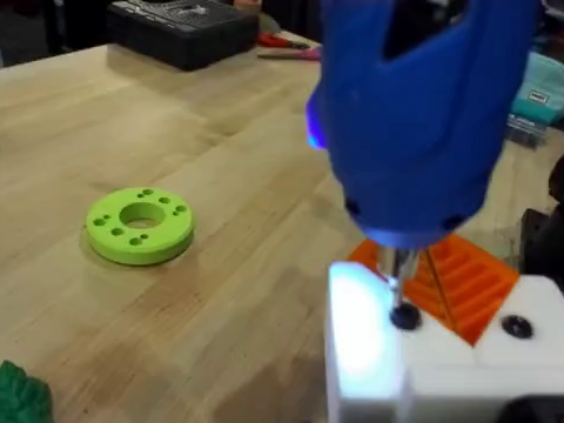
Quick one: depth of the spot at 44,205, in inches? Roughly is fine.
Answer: 16in or so.
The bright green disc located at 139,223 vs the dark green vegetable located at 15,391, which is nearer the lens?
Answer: Should be the dark green vegetable.
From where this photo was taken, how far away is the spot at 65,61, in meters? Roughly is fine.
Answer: Around 0.65m.
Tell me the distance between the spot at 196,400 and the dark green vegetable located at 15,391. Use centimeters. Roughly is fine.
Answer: Looks like 10cm.
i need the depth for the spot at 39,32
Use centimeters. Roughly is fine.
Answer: I'd estimate 287cm.
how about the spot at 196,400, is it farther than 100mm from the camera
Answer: yes
